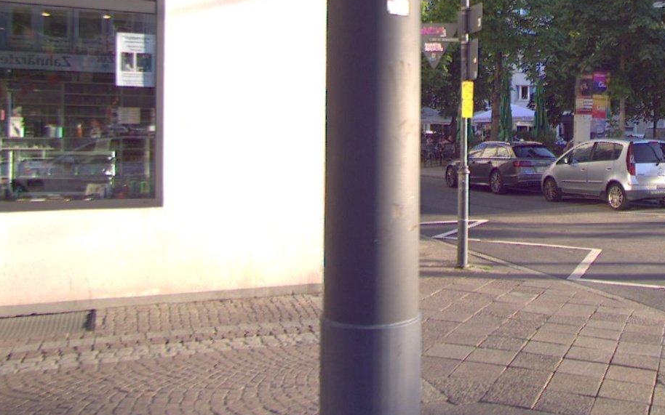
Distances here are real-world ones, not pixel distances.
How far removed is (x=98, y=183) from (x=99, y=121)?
59 centimetres

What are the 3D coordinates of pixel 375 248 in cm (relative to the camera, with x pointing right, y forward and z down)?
(60, 956, 52)

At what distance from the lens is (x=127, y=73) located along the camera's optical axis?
20.4ft

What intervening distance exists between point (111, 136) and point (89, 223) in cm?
75

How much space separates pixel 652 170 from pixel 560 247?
597 centimetres

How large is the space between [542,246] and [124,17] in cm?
631

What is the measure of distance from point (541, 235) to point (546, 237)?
163 mm

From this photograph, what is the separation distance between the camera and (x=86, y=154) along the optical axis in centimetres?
1033

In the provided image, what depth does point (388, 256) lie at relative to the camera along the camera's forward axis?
9.07m

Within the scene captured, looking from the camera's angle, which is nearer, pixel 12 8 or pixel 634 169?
pixel 12 8

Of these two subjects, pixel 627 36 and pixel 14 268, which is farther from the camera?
pixel 627 36

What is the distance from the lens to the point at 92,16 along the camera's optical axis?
22.3ft

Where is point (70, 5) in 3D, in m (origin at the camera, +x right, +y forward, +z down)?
(-2.03, 5.98, -1.55)

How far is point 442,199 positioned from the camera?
1767 centimetres

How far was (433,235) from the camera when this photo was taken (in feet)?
36.8

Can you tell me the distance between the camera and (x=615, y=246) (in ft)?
33.1

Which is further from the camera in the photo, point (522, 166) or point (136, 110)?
point (522, 166)

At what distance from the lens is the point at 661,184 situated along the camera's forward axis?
14641mm

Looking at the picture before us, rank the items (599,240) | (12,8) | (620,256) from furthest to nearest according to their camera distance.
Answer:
(599,240), (620,256), (12,8)

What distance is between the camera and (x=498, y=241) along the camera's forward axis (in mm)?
10576

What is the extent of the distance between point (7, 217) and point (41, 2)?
163cm

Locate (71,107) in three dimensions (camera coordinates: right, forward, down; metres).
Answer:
(-3.85, 11.50, -1.47)

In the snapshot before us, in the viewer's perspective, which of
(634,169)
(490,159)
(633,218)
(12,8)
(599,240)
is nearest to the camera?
(12,8)
